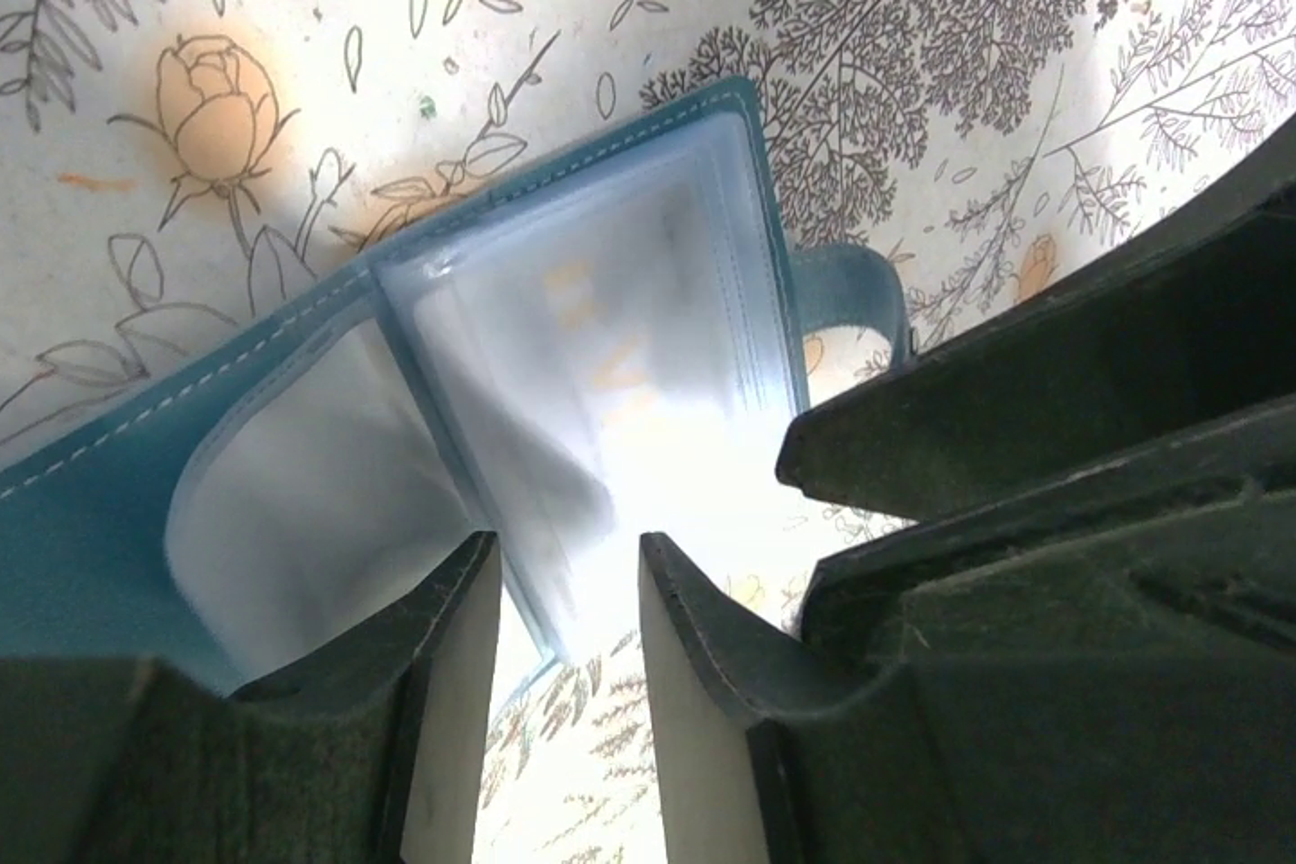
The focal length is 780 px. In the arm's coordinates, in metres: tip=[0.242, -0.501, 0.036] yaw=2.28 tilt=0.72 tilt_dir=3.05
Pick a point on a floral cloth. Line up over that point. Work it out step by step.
Floral cloth: pixel (31, 216)
Spot straight below the gripper: (547, 517)
Offset right in the image: about -0.074 m
Offset up in the image: about 0.063 m
Image right, in the arm's axes = (cos(yaw), sin(yaw)) = (cos(2.28), sin(2.28)) = (-0.651, 0.759)
Image up, in the arm's axes = (-sin(yaw), cos(yaw)) = (-0.759, -0.651)
Move = offset right * image right + offset up * image up = -0.074 * (-0.651, 0.759) + 0.063 * (-0.759, -0.651) = (0.000, -0.097) m
Target = tip + move = (0.242, -0.501) + (0.000, -0.097) = (0.242, -0.598) m
Distance to move = sqrt(0.000^2 + (-0.097)^2) = 0.097 m
Lined up before moving (within 0.02 m)? 0.097 >= 0.02, so no
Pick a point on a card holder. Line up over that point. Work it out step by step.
Card holder: pixel (49, 524)
Spot straight below the gripper: (547, 517)
Offset right in the image: about -0.082 m
Offset up in the image: about 0.019 m
Image right, in the arm's axes = (cos(yaw), sin(yaw)) = (cos(2.28), sin(2.28)) = (-0.651, 0.759)
Image up, in the arm's axes = (-sin(yaw), cos(yaw)) = (-0.759, -0.651)
Move = offset right * image right + offset up * image up = -0.082 * (-0.651, 0.759) + 0.019 * (-0.759, -0.651) = (0.039, -0.075) m
Target = tip + move = (0.242, -0.501) + (0.039, -0.075) = (0.281, -0.576) m
Distance to move = sqrt(0.039^2 + (-0.075)^2) = 0.085 m
Lined up before moving (within 0.02 m)? 0.085 >= 0.02, so no
